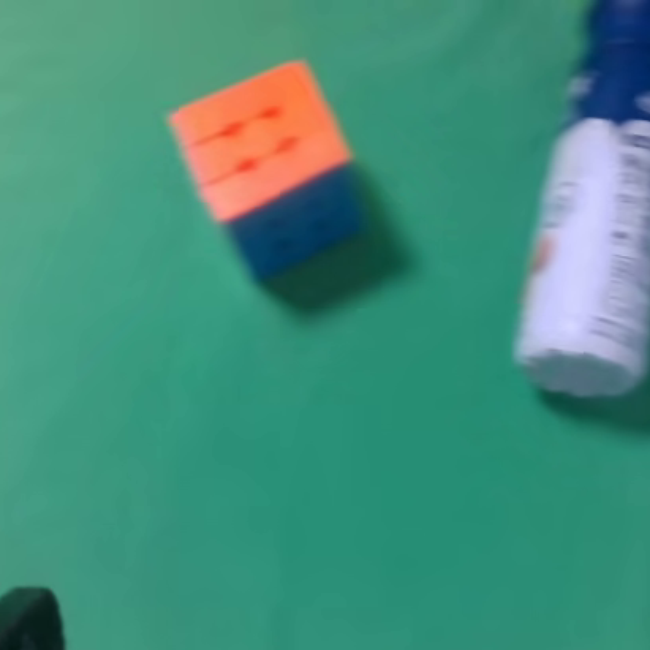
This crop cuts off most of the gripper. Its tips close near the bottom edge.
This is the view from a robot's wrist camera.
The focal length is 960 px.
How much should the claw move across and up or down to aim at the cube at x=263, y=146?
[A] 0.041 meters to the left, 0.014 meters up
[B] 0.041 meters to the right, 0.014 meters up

[A] 0.041 meters to the left, 0.014 meters up

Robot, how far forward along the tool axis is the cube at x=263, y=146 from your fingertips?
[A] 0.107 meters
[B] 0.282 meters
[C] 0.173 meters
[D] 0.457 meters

[B] 0.282 meters

